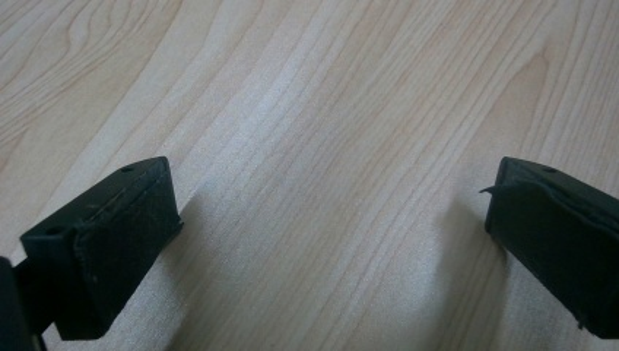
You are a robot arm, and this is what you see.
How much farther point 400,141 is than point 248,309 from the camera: 2.1 cm.
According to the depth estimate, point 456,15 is 13.1 cm from the camera.
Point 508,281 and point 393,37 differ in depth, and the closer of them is point 508,281.
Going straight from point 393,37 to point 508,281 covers 9.5 cm.
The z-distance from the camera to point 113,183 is 6.9 cm.
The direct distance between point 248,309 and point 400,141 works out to 7.0 cm.
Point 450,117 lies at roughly 11.0 cm from the camera.
